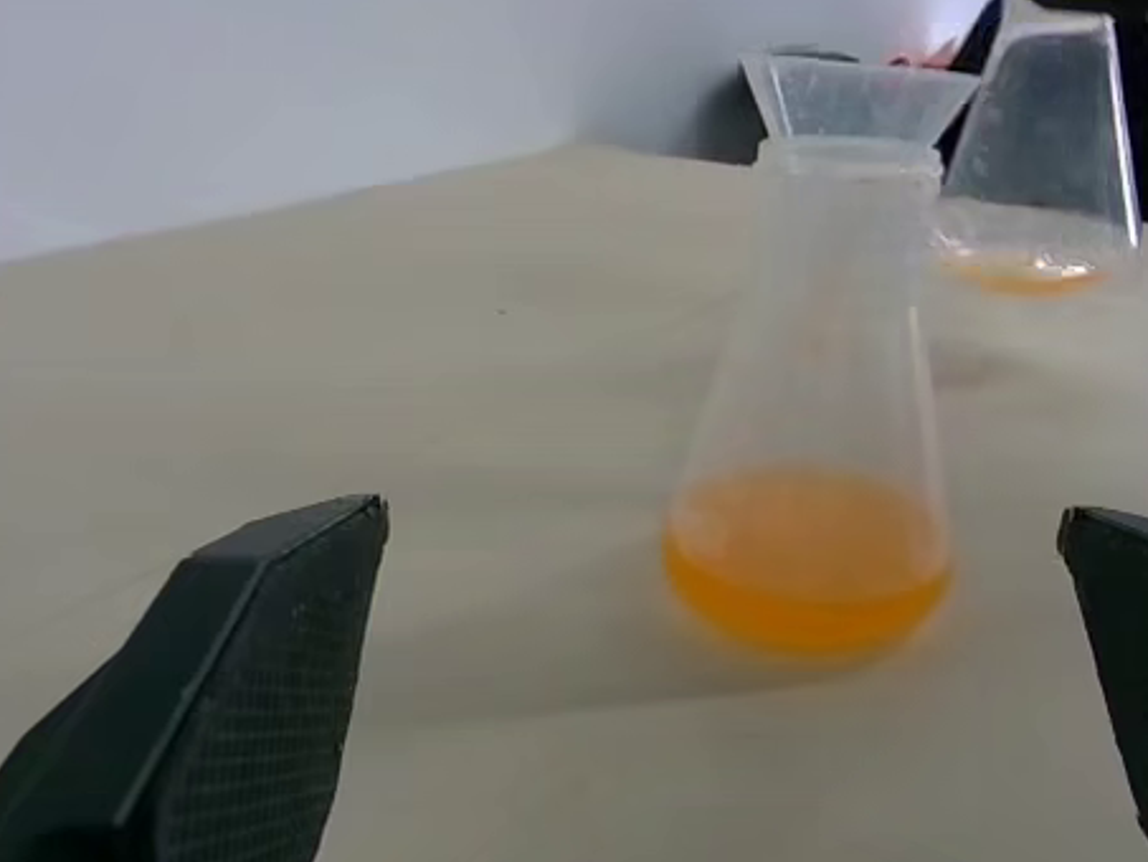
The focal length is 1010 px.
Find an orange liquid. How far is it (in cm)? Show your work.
Location: (761, 538)
Edge pixels: (665, 561), (946, 561)
Size in the image = 946 − 665 = 281 px
Actual size ≈ 7.8 cm
Depth = focal length × actual size ÷ size in the image = 1010 × 7.8 ÷ 281 = 28.0 cm
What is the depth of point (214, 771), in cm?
6.3
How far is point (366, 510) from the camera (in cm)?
9.4
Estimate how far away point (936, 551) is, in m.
0.28
